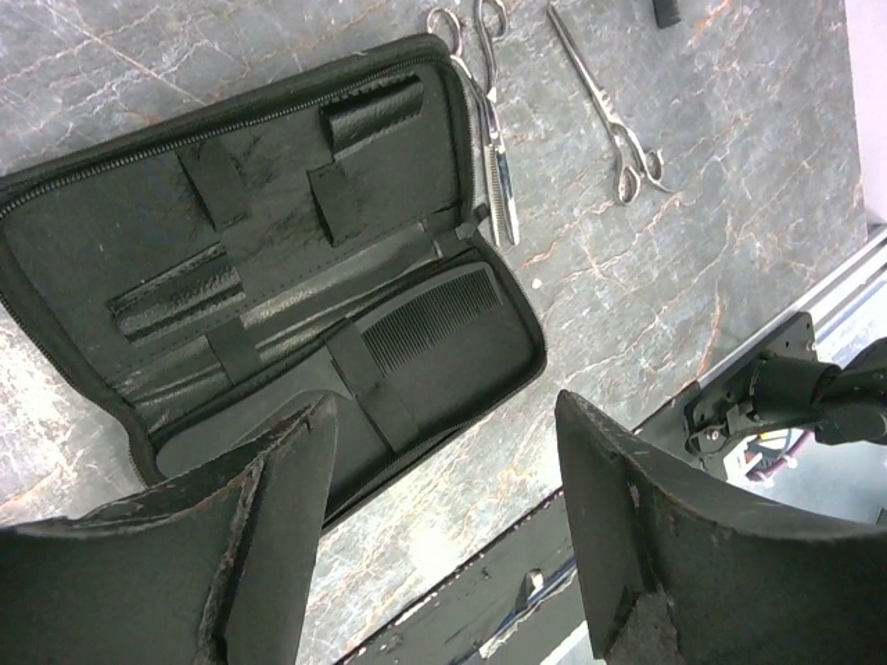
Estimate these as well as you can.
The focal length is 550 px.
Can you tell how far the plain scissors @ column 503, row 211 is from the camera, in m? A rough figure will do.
0.35 meters
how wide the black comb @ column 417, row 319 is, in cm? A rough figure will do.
3 centimeters
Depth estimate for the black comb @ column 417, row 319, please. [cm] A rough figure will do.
31 centimeters
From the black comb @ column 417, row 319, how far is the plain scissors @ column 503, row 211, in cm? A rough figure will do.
10 centimeters
